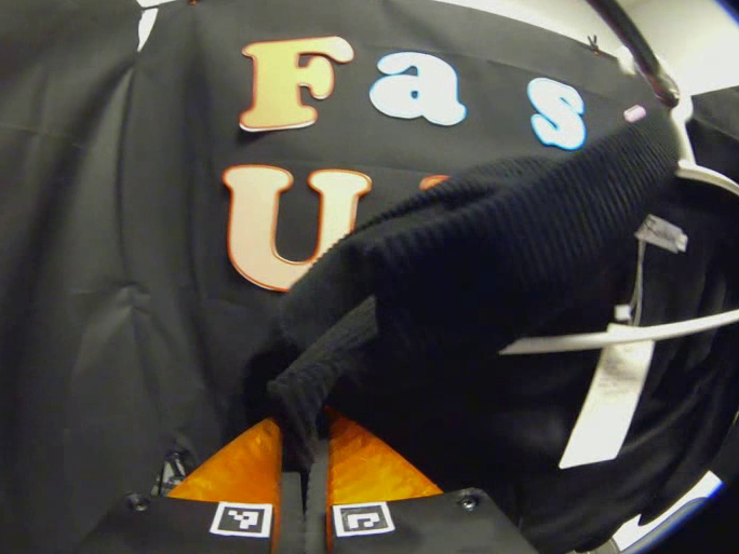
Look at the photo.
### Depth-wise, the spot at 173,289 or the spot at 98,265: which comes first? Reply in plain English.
Between the spot at 173,289 and the spot at 98,265, the lens is nearest to the spot at 98,265.

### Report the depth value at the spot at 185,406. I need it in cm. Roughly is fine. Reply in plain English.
The spot at 185,406 appears at a camera distance of 88 centimeters.

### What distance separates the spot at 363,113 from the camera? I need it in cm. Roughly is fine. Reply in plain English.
The scene depth at the spot at 363,113 is 80 centimeters.

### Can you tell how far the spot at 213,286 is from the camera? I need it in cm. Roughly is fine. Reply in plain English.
In camera coordinates, the spot at 213,286 has a depth of 86 centimeters.

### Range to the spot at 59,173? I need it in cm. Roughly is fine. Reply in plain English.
The spot at 59,173 appears at a camera distance of 49 centimeters.

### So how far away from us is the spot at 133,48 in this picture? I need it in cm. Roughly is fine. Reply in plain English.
The range from the camera to the spot at 133,48 is 68 centimeters.

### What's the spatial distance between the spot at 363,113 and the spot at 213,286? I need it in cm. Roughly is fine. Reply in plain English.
The estimated distance from the spot at 213,286 to the spot at 363,113 is 66 centimeters.

